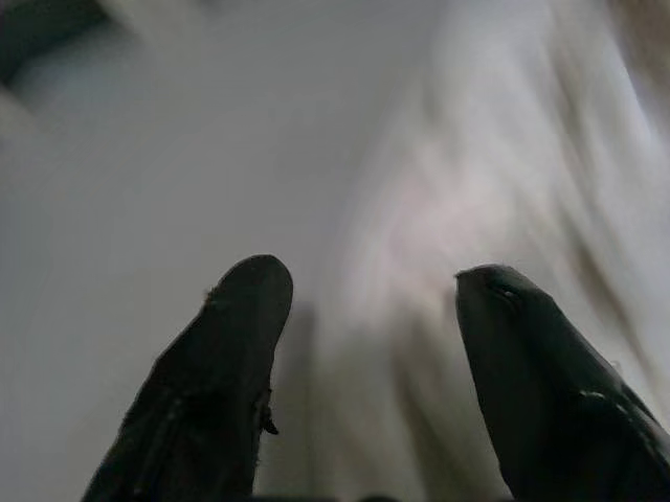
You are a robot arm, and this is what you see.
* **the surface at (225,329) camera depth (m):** 0.071
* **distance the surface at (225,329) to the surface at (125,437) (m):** 0.021
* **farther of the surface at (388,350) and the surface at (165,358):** surface at (388,350)
